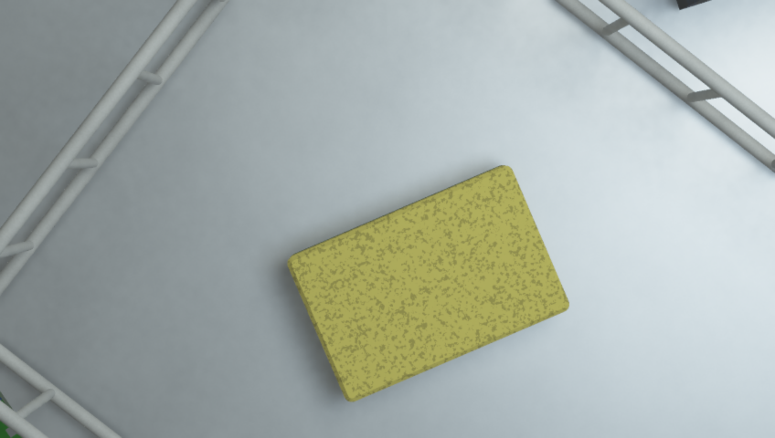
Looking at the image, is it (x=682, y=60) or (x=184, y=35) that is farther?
(x=184, y=35)

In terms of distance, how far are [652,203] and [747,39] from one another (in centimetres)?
8.9

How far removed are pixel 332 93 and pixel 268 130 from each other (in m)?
0.035

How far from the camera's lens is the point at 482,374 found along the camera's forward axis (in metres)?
0.845

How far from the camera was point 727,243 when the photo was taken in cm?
84.3

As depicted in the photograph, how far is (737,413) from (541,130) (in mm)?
164

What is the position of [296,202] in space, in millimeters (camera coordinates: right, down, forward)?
(-43, -8, 842)

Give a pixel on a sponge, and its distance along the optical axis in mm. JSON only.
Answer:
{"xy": [428, 283], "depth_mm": 818}

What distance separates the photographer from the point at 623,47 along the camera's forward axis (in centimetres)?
83.2

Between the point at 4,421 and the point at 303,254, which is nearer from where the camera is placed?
the point at 4,421

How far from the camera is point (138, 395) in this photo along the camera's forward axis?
2.772 ft

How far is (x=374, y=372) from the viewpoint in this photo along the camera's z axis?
32.28 inches

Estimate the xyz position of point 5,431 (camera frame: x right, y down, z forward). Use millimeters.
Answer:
(-370, 206, 1730)

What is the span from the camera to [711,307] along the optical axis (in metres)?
0.844

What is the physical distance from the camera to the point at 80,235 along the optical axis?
84.2cm

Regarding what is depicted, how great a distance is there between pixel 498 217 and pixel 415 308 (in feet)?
0.186

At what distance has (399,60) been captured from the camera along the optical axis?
83.9cm
